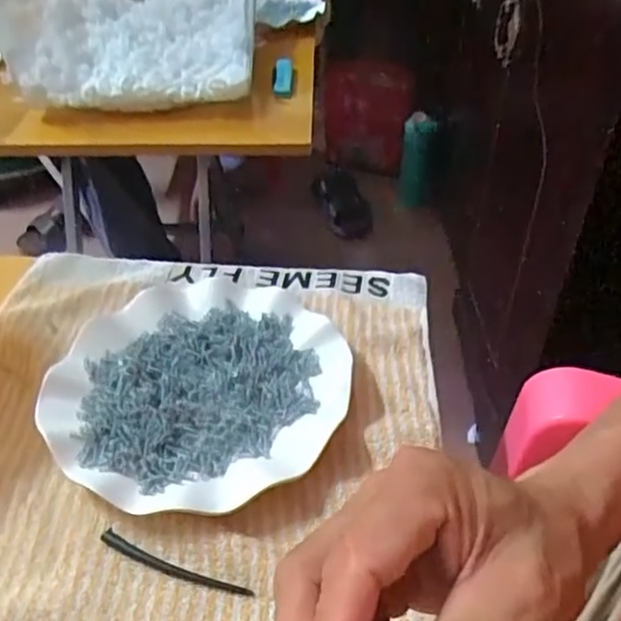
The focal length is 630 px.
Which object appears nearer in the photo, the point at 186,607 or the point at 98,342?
the point at 186,607

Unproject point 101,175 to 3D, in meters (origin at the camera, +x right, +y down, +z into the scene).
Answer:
(-0.357, -0.231, 1.079)

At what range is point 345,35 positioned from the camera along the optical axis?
109.8 centimetres

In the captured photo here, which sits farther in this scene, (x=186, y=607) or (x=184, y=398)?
(x=184, y=398)

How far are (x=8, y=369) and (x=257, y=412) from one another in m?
0.184

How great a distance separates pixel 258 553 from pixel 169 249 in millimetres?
1004

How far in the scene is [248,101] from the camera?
74.0cm

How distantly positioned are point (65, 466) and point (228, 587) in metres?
0.114

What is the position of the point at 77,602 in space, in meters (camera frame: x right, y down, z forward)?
(-0.116, 0.145, 0.313)

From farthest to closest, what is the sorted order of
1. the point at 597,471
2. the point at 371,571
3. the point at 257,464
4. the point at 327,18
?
1. the point at 327,18
2. the point at 257,464
3. the point at 597,471
4. the point at 371,571

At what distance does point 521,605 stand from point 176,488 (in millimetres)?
200

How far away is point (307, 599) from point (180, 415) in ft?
0.638

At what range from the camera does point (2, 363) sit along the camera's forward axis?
0.442 meters

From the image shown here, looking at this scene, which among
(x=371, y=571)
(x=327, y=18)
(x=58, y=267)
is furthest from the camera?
(x=327, y=18)

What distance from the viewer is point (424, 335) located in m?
0.464

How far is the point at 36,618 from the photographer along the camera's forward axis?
30.8 cm

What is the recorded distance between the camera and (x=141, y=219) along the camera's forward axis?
119.3 centimetres

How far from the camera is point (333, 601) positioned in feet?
0.637

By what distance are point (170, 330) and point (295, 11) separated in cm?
84.4

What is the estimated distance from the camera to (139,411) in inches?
14.94

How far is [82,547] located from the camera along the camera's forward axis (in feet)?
1.108

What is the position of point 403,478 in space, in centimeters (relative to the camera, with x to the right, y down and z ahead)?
(3.2, 5.8, 21.9)
